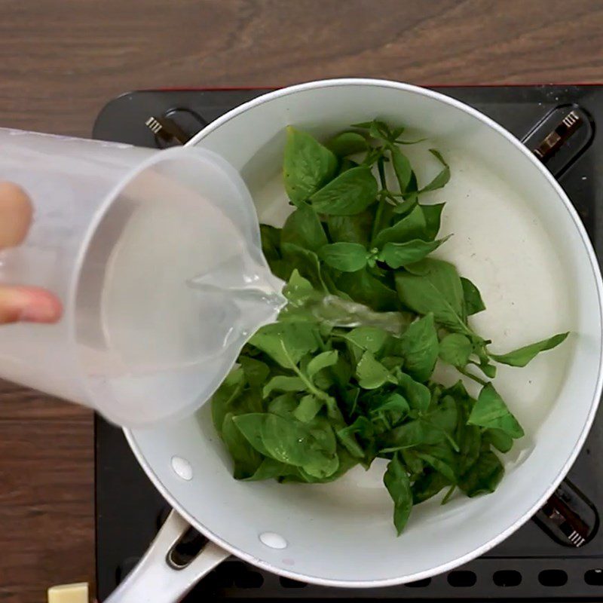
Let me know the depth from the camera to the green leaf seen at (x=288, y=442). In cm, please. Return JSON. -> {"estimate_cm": 53.5}
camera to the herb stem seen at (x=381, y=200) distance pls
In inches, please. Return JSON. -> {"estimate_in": 22.3}
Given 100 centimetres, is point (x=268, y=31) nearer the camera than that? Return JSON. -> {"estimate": true}
